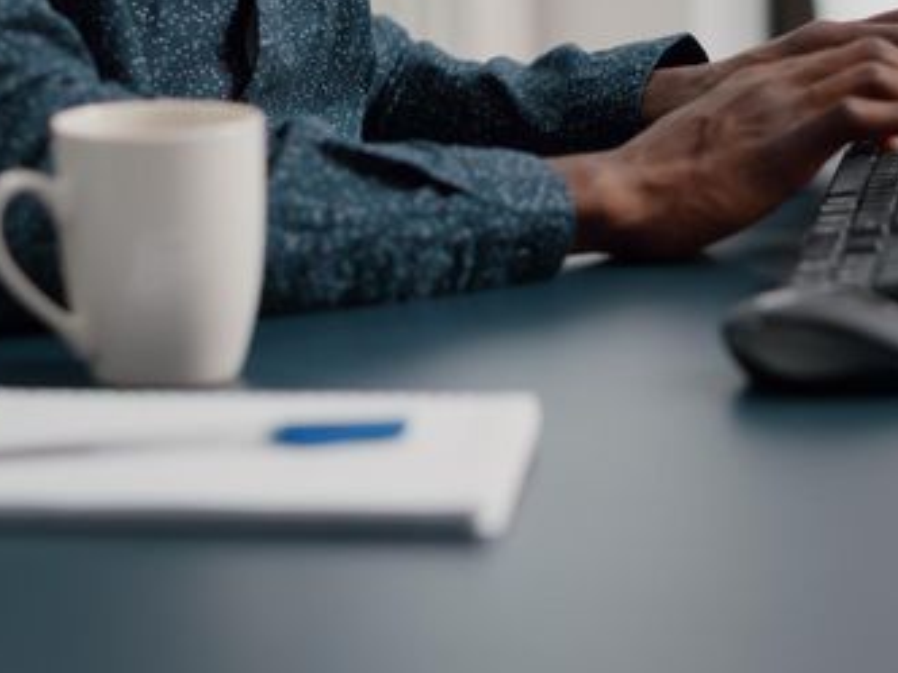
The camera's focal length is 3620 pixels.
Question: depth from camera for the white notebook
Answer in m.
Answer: 1.25 m.

